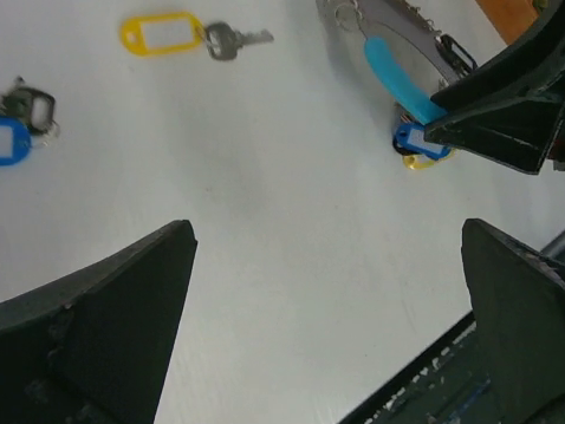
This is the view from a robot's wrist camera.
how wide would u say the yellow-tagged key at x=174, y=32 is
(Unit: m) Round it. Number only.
0.02
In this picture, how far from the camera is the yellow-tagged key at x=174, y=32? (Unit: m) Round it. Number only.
0.27
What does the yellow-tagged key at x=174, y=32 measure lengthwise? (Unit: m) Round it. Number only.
0.05
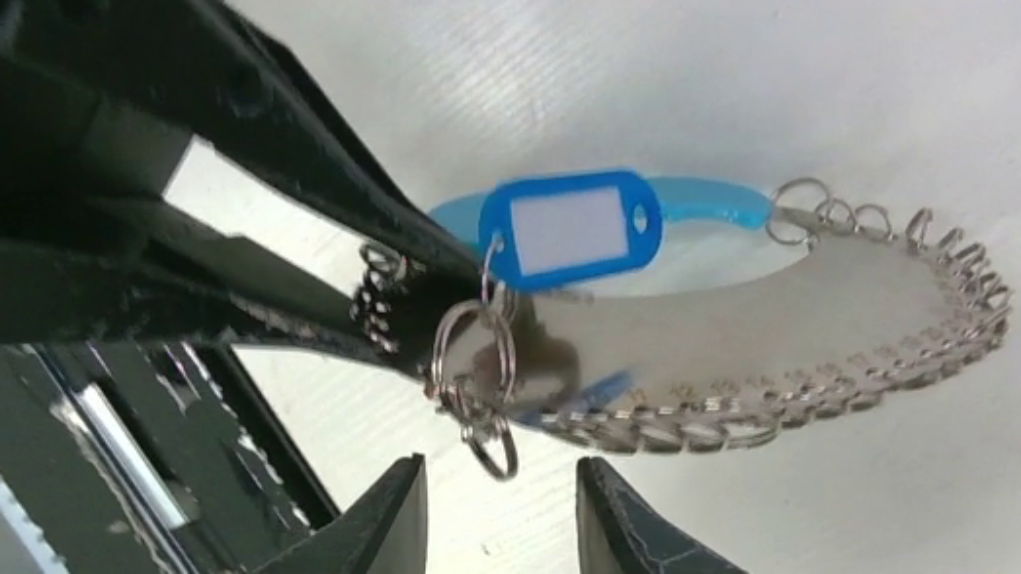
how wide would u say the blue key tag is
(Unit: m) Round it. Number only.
0.02
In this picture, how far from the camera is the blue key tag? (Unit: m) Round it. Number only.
0.15
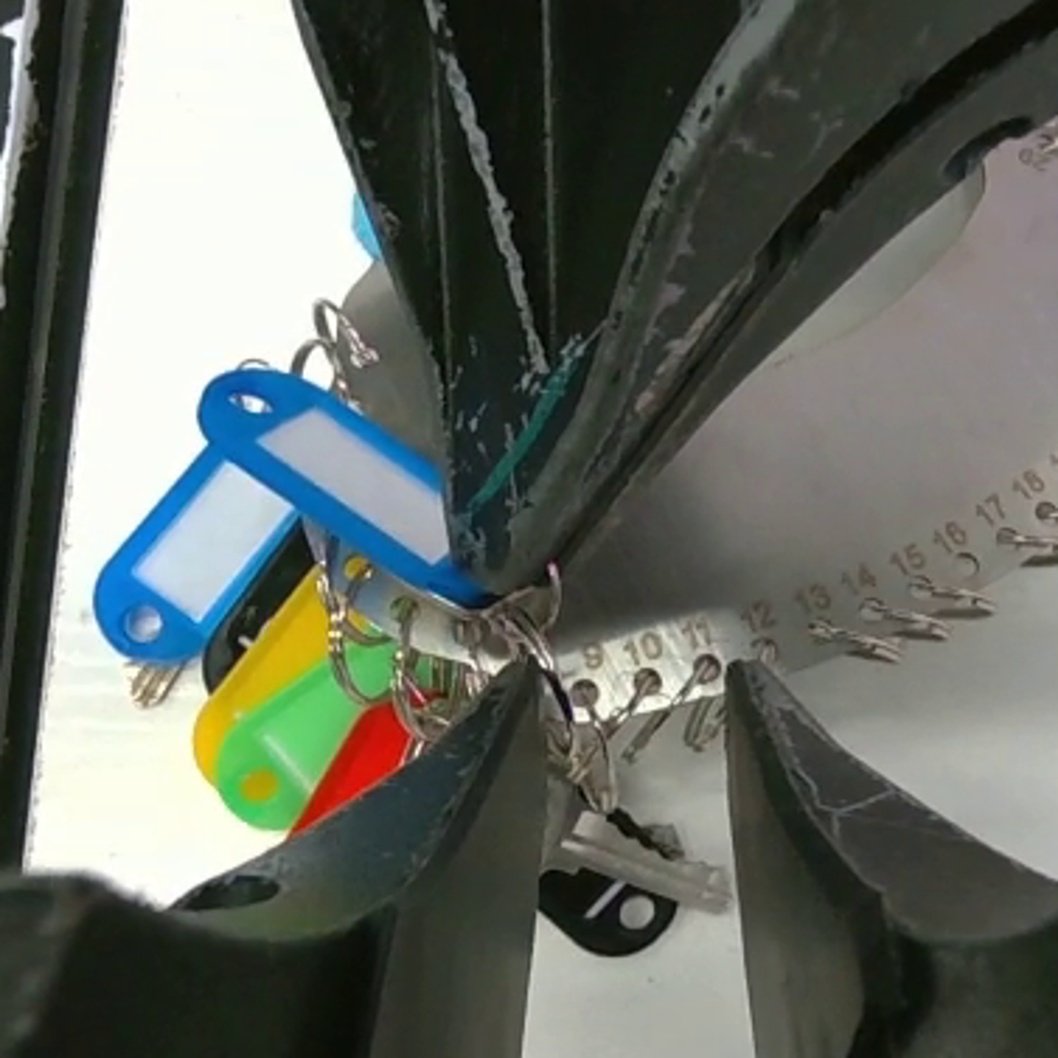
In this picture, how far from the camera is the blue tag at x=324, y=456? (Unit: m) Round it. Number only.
0.14
